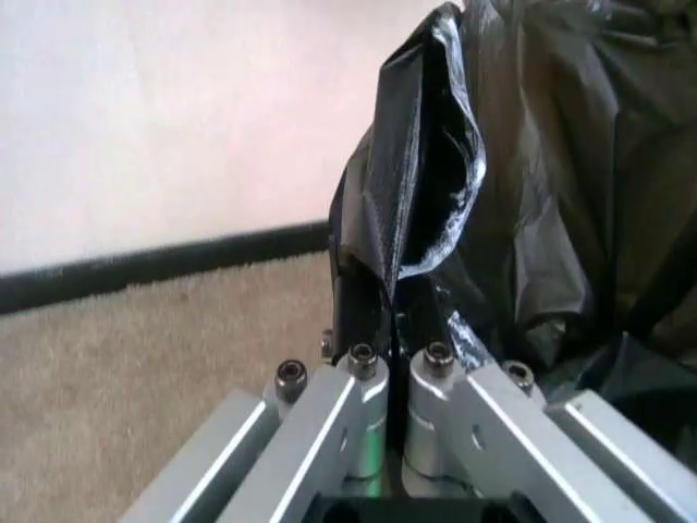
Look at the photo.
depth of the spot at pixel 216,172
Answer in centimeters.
It's 47.5 centimeters away.
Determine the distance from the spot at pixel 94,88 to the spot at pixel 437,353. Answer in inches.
It comes to 16.9 inches.
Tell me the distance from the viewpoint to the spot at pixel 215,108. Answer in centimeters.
Close to 42.4 centimeters.
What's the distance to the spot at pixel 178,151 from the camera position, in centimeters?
It's about 43.9 centimeters away.
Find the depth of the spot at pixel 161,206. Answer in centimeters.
The camera is 47.6 centimeters from the spot at pixel 161,206.
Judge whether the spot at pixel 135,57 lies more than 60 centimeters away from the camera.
no
